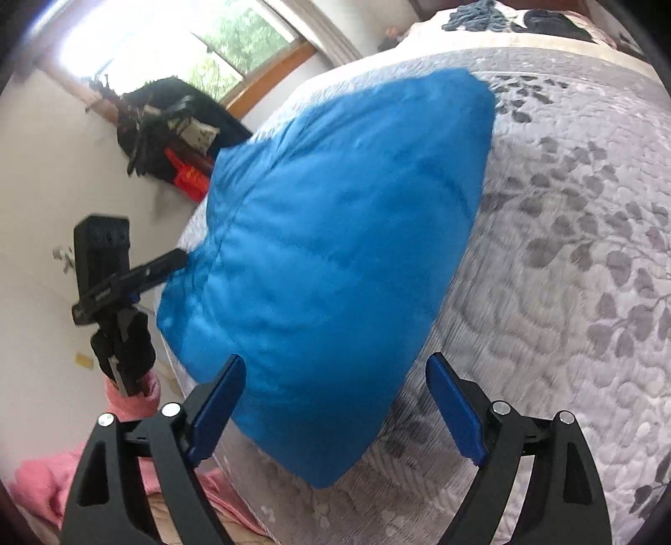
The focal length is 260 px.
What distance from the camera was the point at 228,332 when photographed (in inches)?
5.55

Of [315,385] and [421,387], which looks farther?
[421,387]

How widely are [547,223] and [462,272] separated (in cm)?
8.3

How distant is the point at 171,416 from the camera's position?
0.208 feet

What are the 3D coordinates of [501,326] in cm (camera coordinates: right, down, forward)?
(11.0, 2.8, 14.4)

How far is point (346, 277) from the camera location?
0.417ft

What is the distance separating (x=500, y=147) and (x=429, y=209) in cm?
15.9

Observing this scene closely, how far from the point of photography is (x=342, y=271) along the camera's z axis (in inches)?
5.04

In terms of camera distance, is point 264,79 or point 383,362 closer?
point 383,362

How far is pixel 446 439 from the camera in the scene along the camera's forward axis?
5.30 inches

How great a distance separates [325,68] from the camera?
1.541 m

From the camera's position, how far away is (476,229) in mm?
181

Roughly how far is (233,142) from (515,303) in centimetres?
143.2

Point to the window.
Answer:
[235, 37]

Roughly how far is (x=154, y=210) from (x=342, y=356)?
5.150ft

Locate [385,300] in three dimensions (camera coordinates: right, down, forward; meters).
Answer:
(0.025, 0.008, 0.126)

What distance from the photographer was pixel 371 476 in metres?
0.151

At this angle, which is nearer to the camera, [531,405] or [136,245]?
[531,405]
